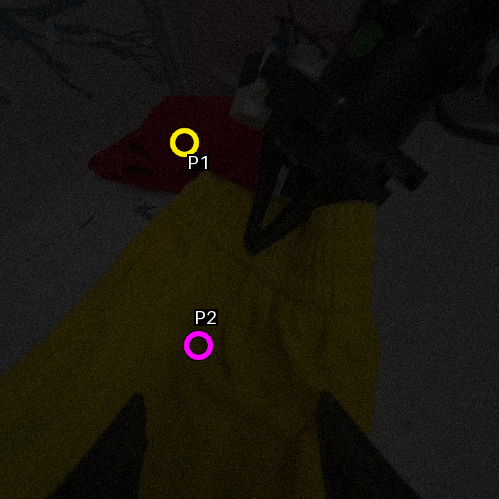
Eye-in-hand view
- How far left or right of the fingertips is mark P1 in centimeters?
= 6.1 left
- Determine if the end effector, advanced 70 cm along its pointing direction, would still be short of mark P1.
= no
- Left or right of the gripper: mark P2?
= left
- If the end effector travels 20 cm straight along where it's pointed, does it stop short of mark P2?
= no
